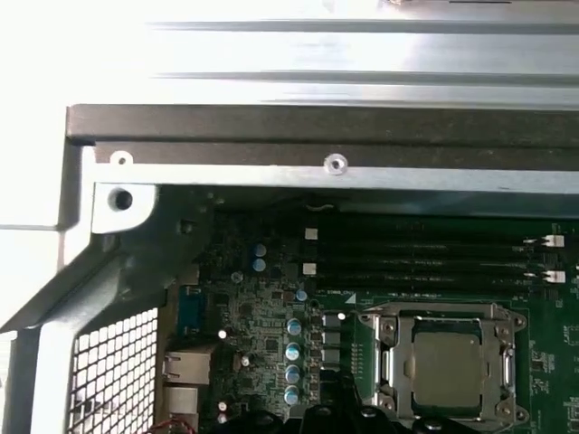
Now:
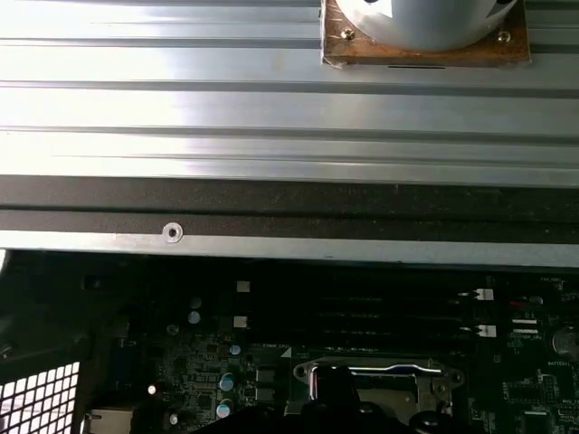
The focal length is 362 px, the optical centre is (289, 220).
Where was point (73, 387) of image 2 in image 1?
[154, 331]
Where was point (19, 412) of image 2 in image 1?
[119, 352]
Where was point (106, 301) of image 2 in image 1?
[191, 247]
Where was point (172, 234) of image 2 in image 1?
[335, 166]
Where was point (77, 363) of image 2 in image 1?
[156, 309]
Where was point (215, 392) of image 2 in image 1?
[282, 337]
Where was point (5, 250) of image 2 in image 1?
[155, 185]
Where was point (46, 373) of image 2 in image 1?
[135, 317]
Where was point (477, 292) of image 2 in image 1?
[546, 239]
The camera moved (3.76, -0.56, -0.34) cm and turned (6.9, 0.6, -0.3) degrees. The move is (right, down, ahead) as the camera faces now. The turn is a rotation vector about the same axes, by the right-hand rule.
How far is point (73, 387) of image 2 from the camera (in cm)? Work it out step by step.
In image 1: (154, 331)
Lens distortion: small
With the camera's turn undone = (154, 331) rotated by (-6.9, -0.6, 0.3) degrees = (143, 381)
Disparity in x = 143 - 73 = 70 px
Pixels from centre = 143 - 289 = -146 px
Depth = (focal length * move right - pixels from centre * move ahead) / disparity = (362 * 3.76 - (-146) * (-0.34)) / 70 = (1361.12 - 49.64) / 70 = 1311.48 / 70 = 18.7 cm
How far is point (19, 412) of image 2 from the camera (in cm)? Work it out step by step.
In image 1: (119, 352)
Lens distortion: small
With the camera's turn undone = (119, 352) rotated by (-6.9, -0.6, 0.3) degrees = (104, 404)
Disparity in x = 104 - 19 = 85 px
Pixels from centre = 104 - 289 = -185 px
Depth = (focal length * move right - pixels from centre * move ahead) / disparity = (362 * 3.76 - (-185) * (-0.34)) / 85 = (1361.12 - 62.9) / 85 = 1298.22 / 85 = 15.3 cm
